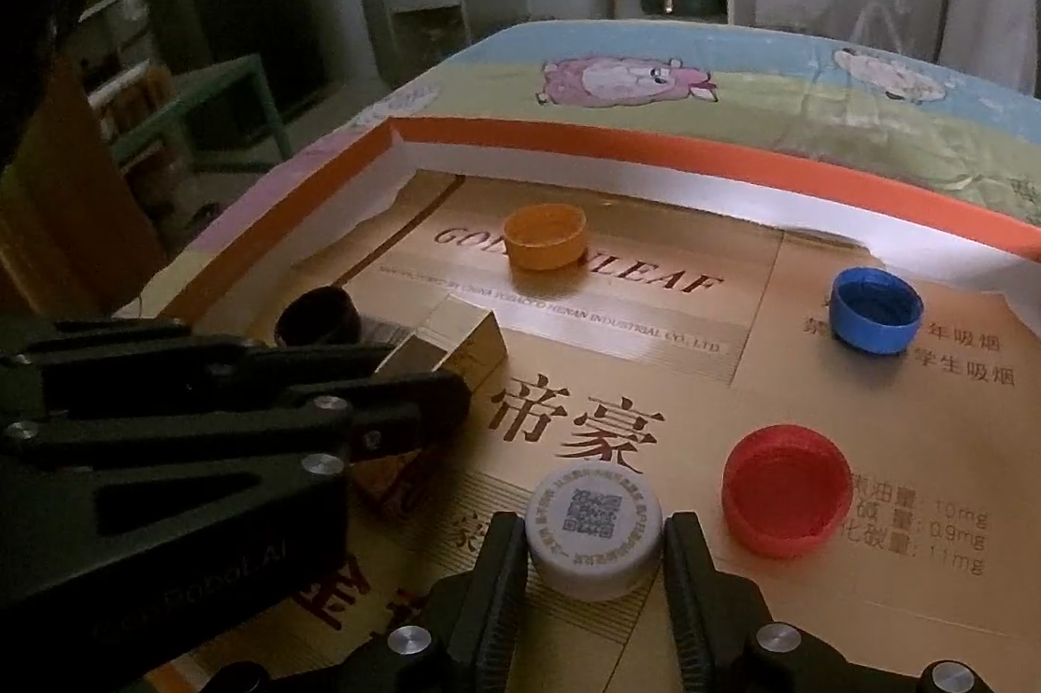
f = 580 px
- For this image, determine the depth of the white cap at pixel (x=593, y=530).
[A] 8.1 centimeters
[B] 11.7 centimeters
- B
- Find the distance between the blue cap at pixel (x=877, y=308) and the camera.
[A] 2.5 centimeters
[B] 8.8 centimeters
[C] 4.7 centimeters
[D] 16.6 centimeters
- D
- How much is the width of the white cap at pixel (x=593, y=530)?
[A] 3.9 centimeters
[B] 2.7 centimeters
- B
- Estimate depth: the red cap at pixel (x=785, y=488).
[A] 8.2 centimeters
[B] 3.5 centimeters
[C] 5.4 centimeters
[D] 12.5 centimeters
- D
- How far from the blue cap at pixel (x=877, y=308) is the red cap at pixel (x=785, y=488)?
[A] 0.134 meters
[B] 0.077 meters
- B
